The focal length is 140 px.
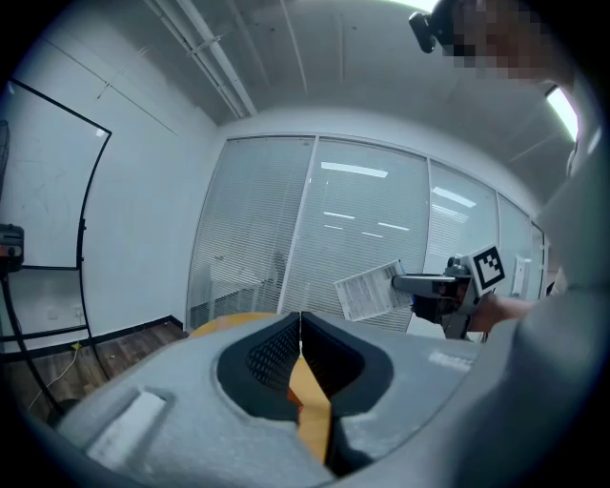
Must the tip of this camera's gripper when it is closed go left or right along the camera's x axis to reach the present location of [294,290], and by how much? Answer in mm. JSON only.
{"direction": "left", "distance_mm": 84}

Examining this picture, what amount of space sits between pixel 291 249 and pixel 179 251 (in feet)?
4.620

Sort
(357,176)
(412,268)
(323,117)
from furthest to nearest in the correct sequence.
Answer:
1. (323,117)
2. (357,176)
3. (412,268)

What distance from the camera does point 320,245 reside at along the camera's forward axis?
1190 millimetres

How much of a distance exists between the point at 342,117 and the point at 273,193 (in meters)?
1.162

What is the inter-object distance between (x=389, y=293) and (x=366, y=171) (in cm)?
128.8

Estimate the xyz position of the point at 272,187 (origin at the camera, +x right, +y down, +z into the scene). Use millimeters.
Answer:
(-298, -534, 1328)

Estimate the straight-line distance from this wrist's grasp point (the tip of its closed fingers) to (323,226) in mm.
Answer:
1120

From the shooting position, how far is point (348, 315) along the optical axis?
245 millimetres

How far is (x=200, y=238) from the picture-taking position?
143.0 cm

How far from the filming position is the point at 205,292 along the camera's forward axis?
1363 millimetres

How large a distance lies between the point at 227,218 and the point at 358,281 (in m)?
1.472

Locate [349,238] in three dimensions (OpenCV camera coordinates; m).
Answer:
(0.383, -0.030, 1.158)

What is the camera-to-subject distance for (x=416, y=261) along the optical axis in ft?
3.424

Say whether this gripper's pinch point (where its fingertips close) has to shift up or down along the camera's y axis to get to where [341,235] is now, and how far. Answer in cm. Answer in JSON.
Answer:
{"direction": "up", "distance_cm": 10.7}

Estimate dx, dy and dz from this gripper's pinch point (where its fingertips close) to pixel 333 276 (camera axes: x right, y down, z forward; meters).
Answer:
(0.239, 0.231, 1.039)

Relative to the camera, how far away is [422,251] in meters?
1.043

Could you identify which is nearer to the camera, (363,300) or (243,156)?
(363,300)

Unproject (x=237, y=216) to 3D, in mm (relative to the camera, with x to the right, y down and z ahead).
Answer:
(-654, -257, 1364)

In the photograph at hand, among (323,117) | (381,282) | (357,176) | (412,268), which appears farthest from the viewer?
(323,117)

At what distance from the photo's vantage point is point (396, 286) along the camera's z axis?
21.6 cm

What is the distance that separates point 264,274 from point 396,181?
147.2 cm

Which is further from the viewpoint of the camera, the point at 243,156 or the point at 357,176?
the point at 243,156

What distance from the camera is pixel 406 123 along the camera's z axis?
1.148 m

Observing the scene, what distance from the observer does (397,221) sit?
1.102 meters

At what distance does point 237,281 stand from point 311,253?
76.3 cm

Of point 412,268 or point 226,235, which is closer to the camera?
point 412,268
